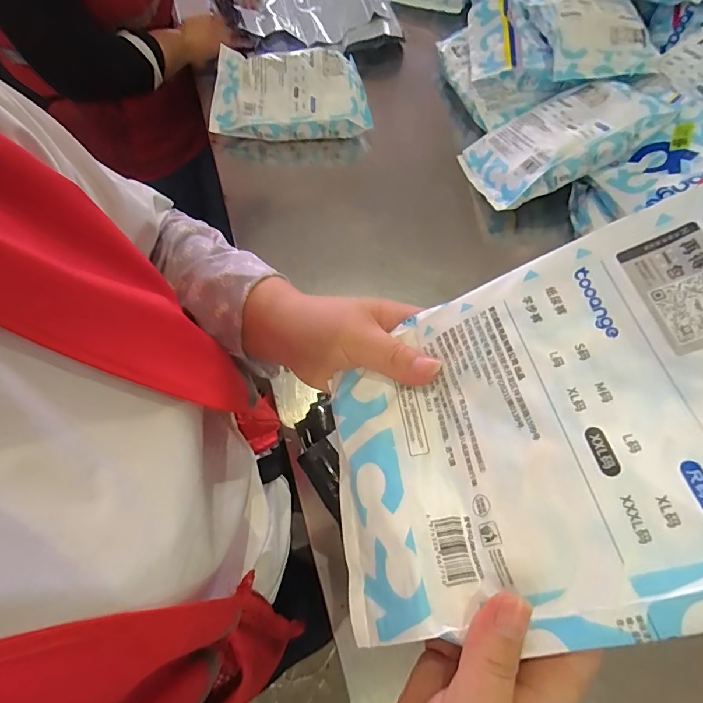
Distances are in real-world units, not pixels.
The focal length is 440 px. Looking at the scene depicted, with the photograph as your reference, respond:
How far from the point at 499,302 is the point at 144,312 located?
0.21 metres

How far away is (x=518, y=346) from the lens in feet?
0.77

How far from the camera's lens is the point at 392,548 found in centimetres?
23.1

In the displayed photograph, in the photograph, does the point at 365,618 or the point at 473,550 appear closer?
the point at 473,550

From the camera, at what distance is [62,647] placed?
189mm

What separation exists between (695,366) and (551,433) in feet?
0.23

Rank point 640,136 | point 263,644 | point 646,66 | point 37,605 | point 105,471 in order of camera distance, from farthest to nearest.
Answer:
1. point 646,66
2. point 640,136
3. point 263,644
4. point 105,471
5. point 37,605

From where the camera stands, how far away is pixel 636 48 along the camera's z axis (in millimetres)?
708

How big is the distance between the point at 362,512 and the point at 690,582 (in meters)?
0.15

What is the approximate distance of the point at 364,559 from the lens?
253 mm

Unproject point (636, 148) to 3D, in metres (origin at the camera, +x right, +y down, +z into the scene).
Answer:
(0.420, -0.299, 0.652)

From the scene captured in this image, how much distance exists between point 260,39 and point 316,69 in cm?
17.3

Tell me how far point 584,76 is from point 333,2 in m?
0.60

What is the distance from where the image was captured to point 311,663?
128.3cm

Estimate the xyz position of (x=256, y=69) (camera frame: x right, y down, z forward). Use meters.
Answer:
(-0.173, -0.513, 0.805)

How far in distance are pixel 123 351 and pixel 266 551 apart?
281mm

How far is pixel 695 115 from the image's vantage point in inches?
24.82

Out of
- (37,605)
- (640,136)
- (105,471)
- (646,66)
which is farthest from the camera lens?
(646,66)

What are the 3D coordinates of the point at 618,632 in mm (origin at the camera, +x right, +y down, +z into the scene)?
(107, 113, 178)

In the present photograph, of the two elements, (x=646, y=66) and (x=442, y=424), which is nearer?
(x=442, y=424)

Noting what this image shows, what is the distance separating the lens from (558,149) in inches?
26.19

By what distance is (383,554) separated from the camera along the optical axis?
23.5cm
